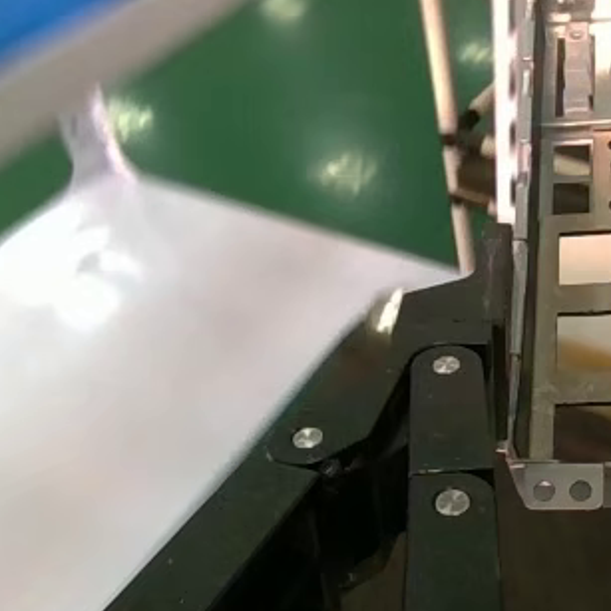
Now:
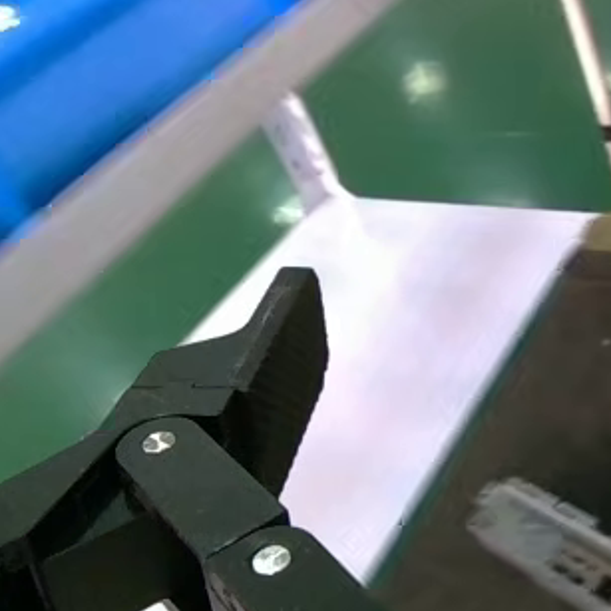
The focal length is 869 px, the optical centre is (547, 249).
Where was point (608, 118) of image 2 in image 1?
[448, 126]
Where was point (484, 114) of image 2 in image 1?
[326, 78]
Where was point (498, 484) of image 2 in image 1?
out of view
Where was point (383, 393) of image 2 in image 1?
[116, 433]
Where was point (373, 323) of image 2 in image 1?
[124, 341]
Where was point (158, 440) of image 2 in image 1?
on the gripper
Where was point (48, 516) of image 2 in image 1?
on the gripper
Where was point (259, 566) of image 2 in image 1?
on the gripper
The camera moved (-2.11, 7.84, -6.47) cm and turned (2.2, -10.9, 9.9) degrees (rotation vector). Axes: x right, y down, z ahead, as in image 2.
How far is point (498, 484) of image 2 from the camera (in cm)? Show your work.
Same point in image 1: out of view, so can't triangulate
Depth: about 46.0 cm
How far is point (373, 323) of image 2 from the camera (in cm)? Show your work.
Same point in image 1: (124, 341)
Lens distortion: small
Without the rotation = (124, 341) rotated by (-2.2, 10.9, -9.9) degrees = (334, 421)
Shift in y = 421 - 323 = 98 px
Pixels from centre = 421 - 249 = 172 px
Depth = (focal length * move down - pixels from centre * move ahead) / shift = (869 * 7.84 - 172 * (-6.47)) / 98 = (6812.96 - (-1112.84)) / 98 = 7925.8 / 98 = 80.9 cm
